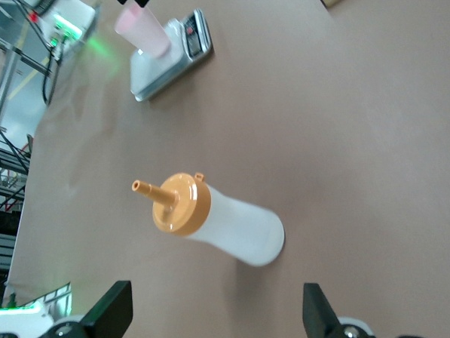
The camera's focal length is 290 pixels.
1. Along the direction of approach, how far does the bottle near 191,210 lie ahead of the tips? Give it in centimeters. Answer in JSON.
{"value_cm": 7.5}
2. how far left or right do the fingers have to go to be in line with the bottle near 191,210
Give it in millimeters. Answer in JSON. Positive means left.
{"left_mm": 27}
